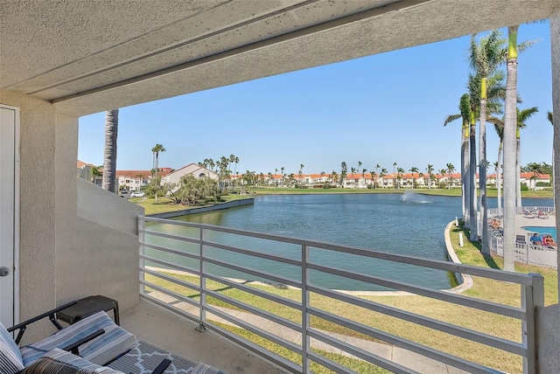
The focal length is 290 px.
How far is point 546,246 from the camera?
10.0 metres

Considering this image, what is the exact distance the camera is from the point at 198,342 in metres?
2.58

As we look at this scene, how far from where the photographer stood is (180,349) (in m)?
2.48

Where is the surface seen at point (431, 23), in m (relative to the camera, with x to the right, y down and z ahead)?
(0.66, -0.71, 1.25)

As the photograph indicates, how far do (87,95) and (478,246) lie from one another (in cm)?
1668

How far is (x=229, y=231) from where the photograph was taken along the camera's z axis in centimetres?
258

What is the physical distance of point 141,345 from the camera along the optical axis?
2105mm

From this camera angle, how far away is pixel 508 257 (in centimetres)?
934

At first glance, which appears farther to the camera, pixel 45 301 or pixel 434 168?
pixel 434 168

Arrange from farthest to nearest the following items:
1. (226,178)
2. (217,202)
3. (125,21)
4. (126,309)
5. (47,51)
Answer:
1. (226,178)
2. (217,202)
3. (126,309)
4. (47,51)
5. (125,21)

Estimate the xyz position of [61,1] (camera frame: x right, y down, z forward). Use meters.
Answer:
(-0.83, -0.71, 1.10)

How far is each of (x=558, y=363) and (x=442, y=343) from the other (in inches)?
120

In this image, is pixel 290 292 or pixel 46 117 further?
pixel 290 292

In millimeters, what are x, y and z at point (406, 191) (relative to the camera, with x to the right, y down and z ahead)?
(25061, 954, 57531)

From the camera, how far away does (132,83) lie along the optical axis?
2080 millimetres

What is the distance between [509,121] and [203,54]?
11.2 meters

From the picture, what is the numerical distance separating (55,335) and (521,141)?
89.9 feet

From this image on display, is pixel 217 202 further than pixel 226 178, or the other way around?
pixel 226 178

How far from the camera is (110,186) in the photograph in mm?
6562

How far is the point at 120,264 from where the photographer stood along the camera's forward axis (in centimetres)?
323

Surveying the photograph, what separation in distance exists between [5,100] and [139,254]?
6.46 feet

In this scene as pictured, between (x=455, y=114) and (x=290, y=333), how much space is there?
22.3 meters

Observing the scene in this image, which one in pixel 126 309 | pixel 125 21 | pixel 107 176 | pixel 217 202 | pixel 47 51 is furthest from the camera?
pixel 217 202
